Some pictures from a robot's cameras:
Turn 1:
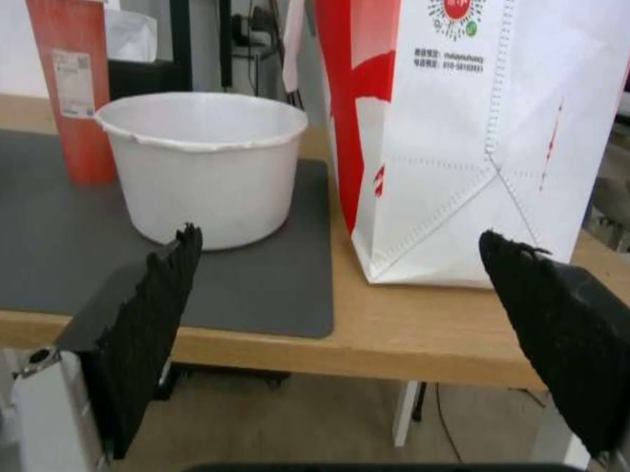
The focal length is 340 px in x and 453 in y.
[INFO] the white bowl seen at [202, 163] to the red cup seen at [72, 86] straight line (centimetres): 24.1
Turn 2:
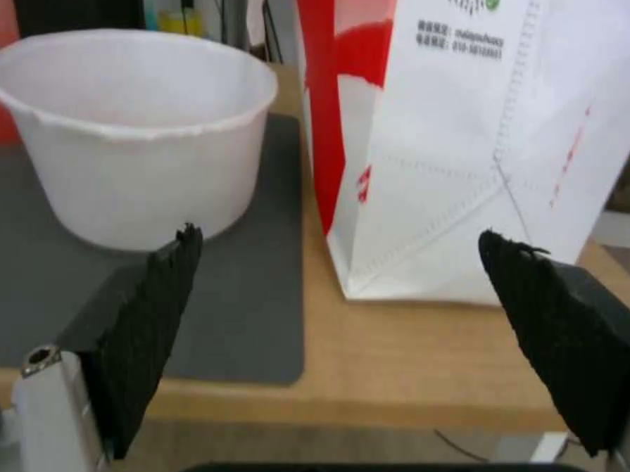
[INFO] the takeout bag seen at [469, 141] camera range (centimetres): 23.4
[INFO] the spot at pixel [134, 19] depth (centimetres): 70.2
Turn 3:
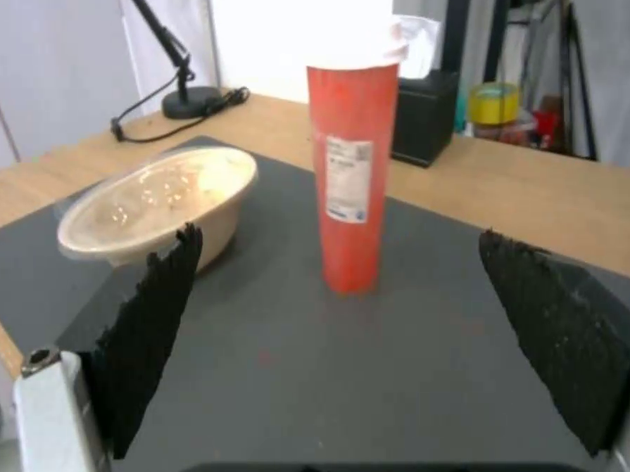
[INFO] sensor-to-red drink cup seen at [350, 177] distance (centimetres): 28.5
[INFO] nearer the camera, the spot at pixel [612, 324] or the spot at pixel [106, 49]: spot at pixel [612, 324]
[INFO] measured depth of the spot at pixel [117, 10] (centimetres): 110.9
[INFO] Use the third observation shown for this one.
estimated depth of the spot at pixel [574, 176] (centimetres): 50.7
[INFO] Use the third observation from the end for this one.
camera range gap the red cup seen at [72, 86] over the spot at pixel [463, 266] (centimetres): 9.1
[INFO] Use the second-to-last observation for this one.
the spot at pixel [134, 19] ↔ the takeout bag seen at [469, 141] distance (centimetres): 72.7
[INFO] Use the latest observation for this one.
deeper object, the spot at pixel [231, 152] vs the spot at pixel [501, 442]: spot at pixel [231, 152]
